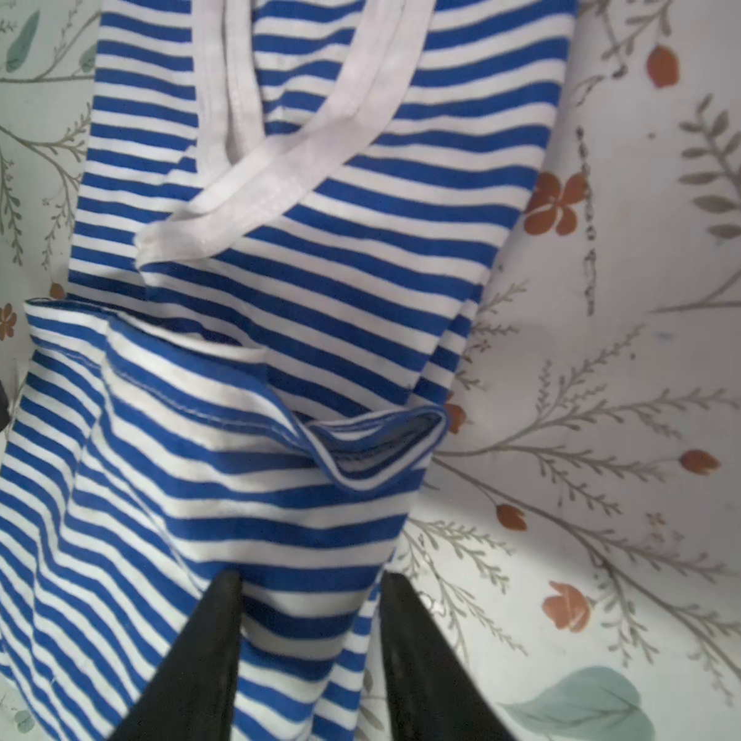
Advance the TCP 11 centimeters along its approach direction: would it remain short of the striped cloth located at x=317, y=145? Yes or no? No
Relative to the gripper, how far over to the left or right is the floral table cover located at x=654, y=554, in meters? 0.087 meters right
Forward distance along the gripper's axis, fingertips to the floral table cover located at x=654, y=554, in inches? 0.4 inches
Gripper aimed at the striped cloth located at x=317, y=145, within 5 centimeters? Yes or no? No
